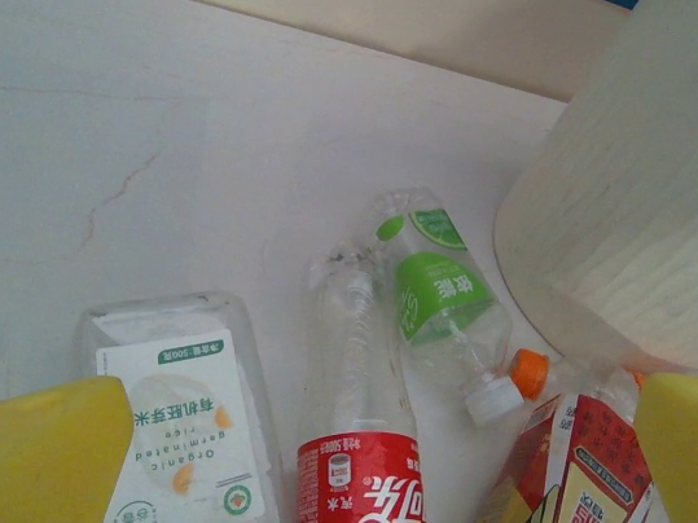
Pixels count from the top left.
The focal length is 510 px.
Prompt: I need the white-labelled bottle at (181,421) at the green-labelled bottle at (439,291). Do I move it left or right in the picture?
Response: Right

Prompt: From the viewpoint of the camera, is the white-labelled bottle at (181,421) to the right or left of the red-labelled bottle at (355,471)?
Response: Left

